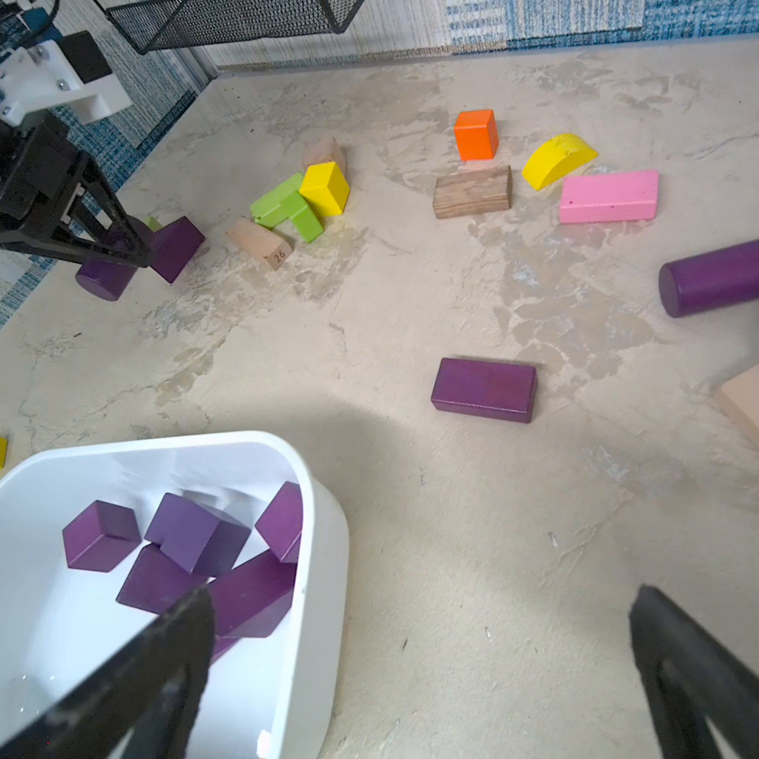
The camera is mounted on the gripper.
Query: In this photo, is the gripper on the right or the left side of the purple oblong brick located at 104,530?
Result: right
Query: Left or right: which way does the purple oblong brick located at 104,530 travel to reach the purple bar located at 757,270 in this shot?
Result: right
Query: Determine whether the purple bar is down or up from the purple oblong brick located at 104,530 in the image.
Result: up
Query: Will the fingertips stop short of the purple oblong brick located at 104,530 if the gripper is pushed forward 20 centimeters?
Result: No
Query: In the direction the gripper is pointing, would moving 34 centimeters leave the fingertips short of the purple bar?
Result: No
